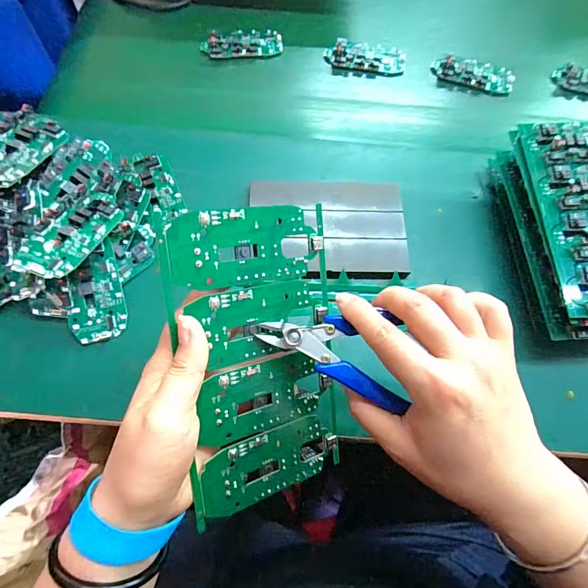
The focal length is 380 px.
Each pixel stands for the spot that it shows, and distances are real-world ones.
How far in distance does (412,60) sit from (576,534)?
503 millimetres

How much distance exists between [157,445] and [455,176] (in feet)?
1.224

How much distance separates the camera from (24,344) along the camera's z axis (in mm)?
315

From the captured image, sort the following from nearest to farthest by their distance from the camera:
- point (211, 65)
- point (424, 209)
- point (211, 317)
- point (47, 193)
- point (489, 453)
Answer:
point (489, 453) → point (211, 317) → point (47, 193) → point (424, 209) → point (211, 65)

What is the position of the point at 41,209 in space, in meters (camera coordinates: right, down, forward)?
(-0.211, -0.071, 0.320)

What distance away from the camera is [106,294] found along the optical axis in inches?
12.78

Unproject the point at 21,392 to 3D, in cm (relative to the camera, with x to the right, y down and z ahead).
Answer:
(-22.0, 8.0, 30.7)

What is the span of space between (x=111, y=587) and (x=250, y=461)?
94 mm

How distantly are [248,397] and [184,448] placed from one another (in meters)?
0.056

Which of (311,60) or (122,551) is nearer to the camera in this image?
(122,551)

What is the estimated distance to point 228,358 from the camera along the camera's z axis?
0.232 metres

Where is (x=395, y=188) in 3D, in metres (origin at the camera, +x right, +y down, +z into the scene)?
(0.100, -0.103, 0.375)

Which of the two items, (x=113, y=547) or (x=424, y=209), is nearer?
(x=113, y=547)

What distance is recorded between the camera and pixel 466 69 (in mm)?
455

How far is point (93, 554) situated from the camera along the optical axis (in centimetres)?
19.3

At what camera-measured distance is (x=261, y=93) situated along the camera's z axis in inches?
17.42

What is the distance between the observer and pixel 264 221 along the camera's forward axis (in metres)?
0.234

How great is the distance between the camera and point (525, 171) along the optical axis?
1.117 feet

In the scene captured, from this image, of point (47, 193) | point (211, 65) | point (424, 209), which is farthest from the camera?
point (211, 65)

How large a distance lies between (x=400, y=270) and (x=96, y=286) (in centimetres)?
26.6

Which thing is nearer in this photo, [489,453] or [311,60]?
[489,453]

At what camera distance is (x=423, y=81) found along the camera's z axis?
46.1 centimetres

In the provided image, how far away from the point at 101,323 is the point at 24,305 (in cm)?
6.7
